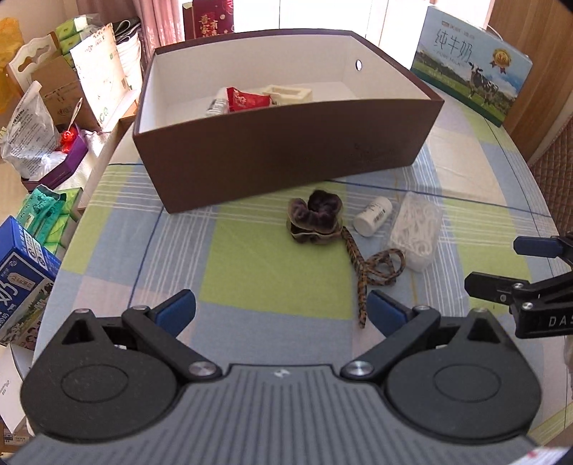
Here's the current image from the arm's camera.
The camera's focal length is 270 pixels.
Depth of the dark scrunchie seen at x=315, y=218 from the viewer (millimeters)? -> Roughly 257 mm from the viewpoint.
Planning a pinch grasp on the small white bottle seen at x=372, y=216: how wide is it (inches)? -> About 1.0 in.
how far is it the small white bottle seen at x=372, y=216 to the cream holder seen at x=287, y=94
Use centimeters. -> Roughly 24.6 cm.
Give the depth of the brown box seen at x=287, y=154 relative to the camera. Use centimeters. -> Roughly 26.9 cm from the viewpoint.
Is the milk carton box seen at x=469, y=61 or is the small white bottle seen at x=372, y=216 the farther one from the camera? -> The milk carton box is the more distant one.
